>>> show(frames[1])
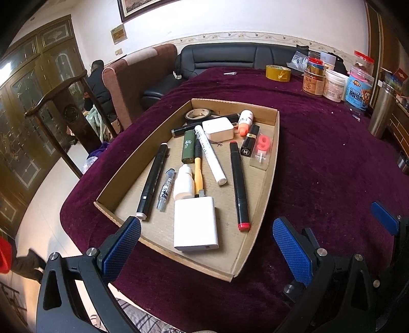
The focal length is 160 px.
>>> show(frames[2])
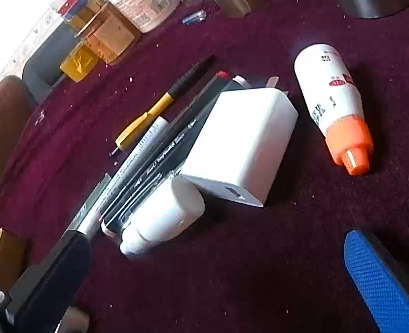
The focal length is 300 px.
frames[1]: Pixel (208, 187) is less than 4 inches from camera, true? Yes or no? No
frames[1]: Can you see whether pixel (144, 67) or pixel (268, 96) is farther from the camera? Pixel (144, 67)
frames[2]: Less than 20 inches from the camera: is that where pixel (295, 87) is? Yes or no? Yes
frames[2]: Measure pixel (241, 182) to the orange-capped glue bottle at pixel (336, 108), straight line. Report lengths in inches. 2.1 inches
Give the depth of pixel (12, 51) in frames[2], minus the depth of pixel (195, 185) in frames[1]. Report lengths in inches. 53.7 inches
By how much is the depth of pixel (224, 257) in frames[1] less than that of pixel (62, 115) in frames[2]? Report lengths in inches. 13.8 inches
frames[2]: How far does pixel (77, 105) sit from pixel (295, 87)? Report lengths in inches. 15.8 inches
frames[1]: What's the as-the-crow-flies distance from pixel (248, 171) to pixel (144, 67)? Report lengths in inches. 55.8 inches
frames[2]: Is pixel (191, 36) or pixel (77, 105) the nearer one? Pixel (191, 36)
